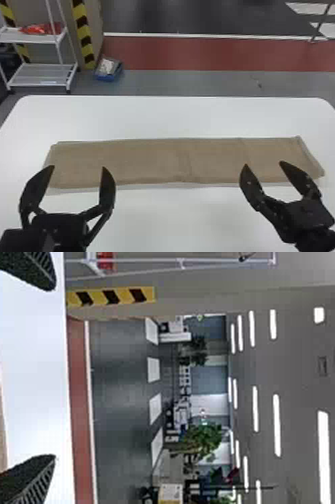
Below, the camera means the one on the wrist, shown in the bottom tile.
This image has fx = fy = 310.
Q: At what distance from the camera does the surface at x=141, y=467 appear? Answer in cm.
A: about 564.4 cm
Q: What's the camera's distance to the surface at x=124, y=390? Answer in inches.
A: about 184.5 in
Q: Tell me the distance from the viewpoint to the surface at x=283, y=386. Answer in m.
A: about 5.777 m
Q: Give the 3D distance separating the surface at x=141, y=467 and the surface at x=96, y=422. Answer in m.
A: about 2.511 m
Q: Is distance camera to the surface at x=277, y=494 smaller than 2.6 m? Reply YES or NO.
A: NO
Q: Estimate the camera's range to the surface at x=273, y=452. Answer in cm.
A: about 670.6 cm
